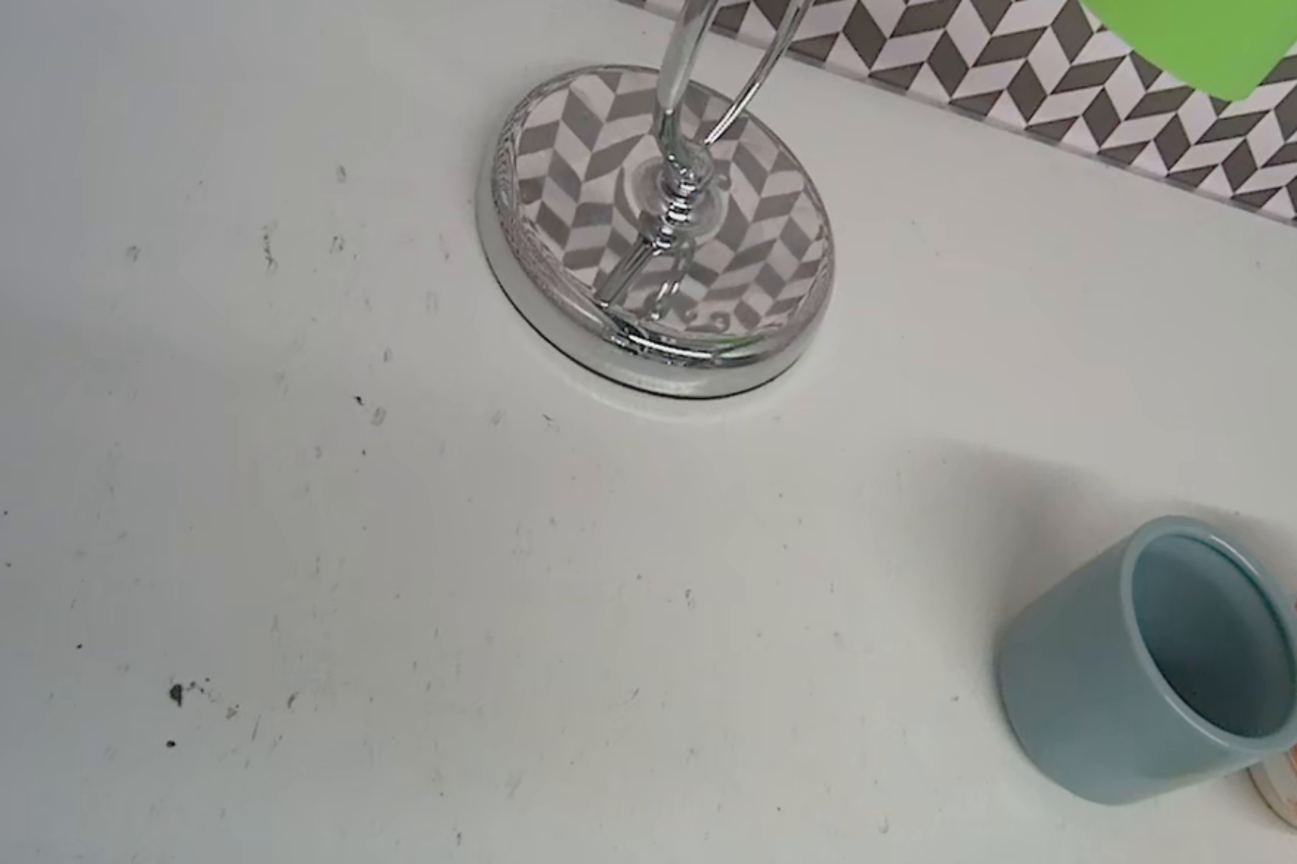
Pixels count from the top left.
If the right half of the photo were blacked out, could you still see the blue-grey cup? no
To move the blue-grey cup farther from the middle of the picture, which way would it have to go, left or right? right
